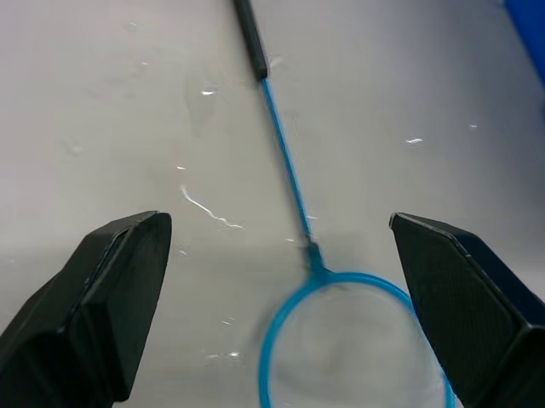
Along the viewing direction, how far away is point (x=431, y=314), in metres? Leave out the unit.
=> 0.075
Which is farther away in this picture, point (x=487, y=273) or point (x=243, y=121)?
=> point (x=243, y=121)
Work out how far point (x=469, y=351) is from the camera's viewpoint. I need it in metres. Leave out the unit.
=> 0.067
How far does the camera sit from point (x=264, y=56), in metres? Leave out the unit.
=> 0.128
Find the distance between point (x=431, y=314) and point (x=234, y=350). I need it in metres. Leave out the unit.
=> 0.062
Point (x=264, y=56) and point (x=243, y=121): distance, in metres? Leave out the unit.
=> 0.028
